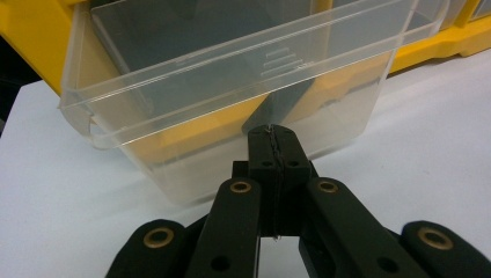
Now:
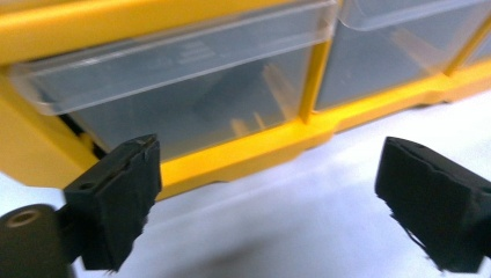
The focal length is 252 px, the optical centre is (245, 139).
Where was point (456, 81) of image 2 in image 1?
[470, 31]
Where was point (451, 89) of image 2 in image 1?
[464, 40]
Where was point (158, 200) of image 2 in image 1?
hidden
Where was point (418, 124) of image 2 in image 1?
[433, 77]
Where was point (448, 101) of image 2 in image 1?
[463, 54]
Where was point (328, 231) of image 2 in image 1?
[349, 168]
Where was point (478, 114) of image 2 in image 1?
out of view
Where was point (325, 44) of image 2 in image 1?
out of view
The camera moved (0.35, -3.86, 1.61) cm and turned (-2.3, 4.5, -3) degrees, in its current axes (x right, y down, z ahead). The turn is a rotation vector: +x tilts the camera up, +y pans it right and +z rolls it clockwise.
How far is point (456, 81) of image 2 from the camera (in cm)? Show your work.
In image 1: (470, 31)
Lens distortion: small
With the camera's turn undone = (470, 31) rotated by (2.3, -4.5, 3) degrees = (445, 37)
Shift in y = 37 - 81 = -44 px
Pixels from centre = 37 - 139 = -102 px
Depth = (focal length · move down - pixels from centre · move ahead) / shift = (252 · (-3.86) - (-102) · 1.61) / (-44) = (-972.72 - (-164.22)) / (-44) = -808.5 / (-44) = 18.4 cm
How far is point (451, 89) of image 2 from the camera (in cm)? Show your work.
In image 1: (464, 40)
Lens distortion: small
With the camera's turn undone = (464, 40) rotated by (2.3, -4.5, 3) degrees = (439, 45)
Shift in y = 45 - 89 = -44 px
Pixels from centre = 45 - 139 = -94 px
Depth = (focal length · move down - pixels from centre · move ahead) / shift = (252 · (-3.86) - (-94) · 1.61) / (-44) = (-972.72 - (-151.34)) / (-44) = -821.38 / (-44) = 18.7 cm
